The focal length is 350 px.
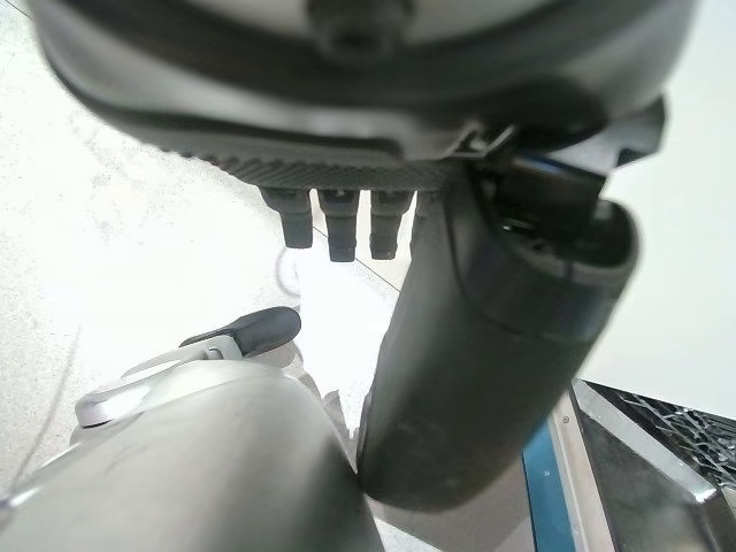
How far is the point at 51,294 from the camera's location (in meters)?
0.560

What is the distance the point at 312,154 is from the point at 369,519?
12.4cm

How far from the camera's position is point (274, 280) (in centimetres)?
68.2

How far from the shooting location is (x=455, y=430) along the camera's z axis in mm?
71

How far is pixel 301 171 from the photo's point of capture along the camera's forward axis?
7.5cm

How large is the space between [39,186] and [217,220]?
0.268 metres

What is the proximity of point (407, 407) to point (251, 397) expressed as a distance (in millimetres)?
85

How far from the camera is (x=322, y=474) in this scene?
0.118 m

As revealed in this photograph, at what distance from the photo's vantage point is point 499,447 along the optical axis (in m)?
0.072

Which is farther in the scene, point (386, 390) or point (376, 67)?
point (386, 390)

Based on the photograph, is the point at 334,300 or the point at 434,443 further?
the point at 334,300

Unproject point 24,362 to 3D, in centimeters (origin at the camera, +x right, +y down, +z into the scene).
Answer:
(-57.7, 11.4, 55.3)

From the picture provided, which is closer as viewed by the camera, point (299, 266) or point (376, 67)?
point (376, 67)

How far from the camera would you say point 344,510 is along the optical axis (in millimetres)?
115

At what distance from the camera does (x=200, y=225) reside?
2.079ft

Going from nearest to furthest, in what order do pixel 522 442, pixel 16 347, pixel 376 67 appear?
pixel 376 67, pixel 522 442, pixel 16 347

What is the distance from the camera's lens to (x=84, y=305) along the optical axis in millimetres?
575

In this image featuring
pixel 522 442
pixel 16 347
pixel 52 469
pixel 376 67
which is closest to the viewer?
pixel 376 67

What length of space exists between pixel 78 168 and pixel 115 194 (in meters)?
0.067

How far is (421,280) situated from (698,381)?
43.8 centimetres

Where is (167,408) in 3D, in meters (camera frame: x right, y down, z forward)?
(-0.089, 0.048, 0.142)

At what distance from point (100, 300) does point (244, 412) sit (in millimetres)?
620

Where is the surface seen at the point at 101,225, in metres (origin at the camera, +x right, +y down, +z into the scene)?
(-0.475, -0.110, 0.585)
